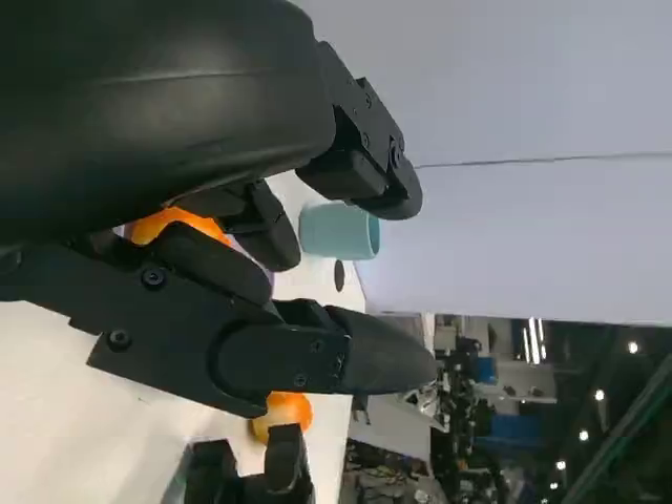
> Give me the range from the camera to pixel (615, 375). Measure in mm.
3683mm
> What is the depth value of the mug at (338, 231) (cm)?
53.2cm
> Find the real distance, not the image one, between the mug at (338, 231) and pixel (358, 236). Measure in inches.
1.1in
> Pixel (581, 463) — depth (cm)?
403.8cm
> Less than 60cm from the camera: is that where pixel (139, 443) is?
Yes
